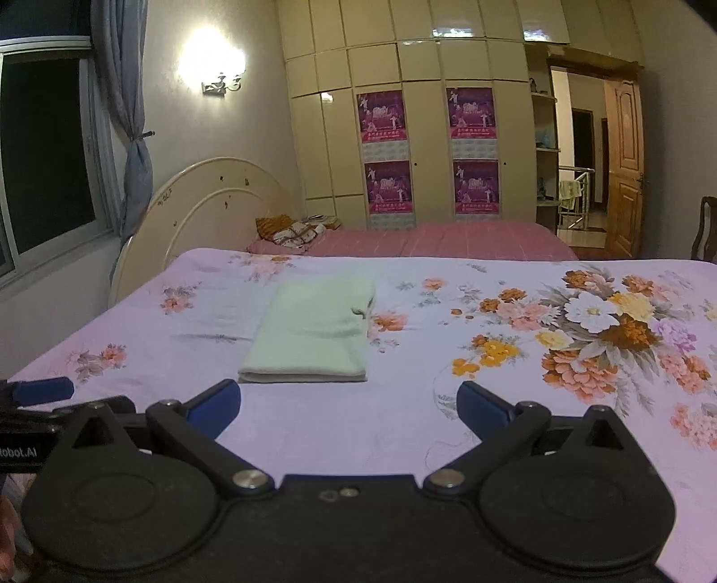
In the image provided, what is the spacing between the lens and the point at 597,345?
429 millimetres

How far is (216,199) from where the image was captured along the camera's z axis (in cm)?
171.1

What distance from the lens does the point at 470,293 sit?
644 millimetres

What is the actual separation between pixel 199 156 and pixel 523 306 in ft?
5.848

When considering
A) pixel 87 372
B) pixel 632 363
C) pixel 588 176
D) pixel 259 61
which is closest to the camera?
pixel 632 363

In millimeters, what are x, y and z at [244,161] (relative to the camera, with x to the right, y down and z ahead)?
(-699, -945, 1937)

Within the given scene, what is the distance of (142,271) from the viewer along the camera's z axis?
1.247m

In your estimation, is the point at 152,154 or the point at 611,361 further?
the point at 152,154

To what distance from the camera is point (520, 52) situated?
1.874 m

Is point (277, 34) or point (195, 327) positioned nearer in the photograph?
point (195, 327)

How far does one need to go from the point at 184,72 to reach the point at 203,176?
2.137 ft

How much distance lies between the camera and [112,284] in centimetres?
112.5

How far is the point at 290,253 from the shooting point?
6.577 ft

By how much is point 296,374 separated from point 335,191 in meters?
2.622

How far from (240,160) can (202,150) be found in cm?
31.2

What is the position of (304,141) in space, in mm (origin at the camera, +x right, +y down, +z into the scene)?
(-426, -1468, 2676)

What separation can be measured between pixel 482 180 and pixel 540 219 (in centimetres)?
76.9

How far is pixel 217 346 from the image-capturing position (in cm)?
55.8

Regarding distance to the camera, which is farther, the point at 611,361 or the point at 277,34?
the point at 277,34

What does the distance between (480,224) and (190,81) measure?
6.728 ft

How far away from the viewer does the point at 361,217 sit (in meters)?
2.887

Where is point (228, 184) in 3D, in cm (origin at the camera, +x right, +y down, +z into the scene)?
(-73.7, -73.5, 180.1)

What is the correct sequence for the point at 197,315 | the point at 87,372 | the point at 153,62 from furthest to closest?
the point at 153,62, the point at 197,315, the point at 87,372
